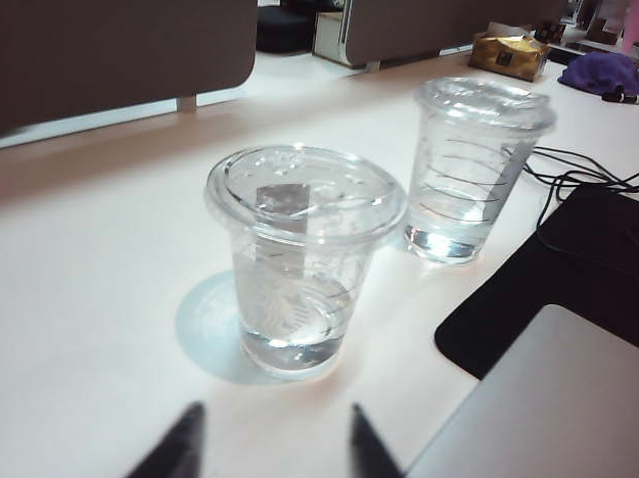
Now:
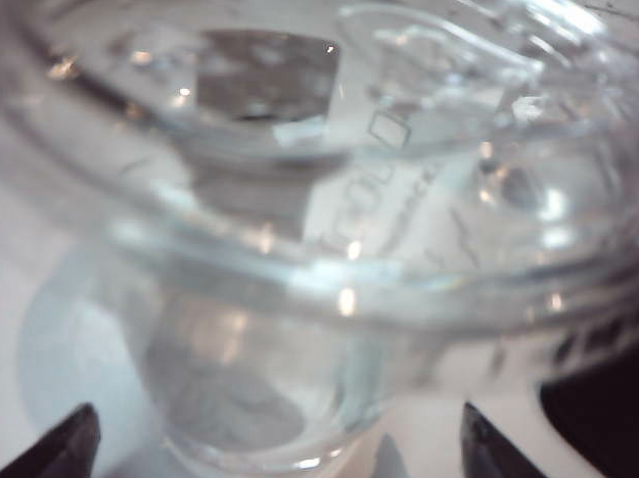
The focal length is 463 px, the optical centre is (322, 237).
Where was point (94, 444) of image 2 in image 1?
on the gripper
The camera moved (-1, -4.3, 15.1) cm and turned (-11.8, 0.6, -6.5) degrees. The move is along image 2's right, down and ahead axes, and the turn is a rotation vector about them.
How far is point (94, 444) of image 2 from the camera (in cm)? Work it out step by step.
Same point in image 1: it moves with the camera, so can't triangulate
Estimated depth ≈ 8.8 cm
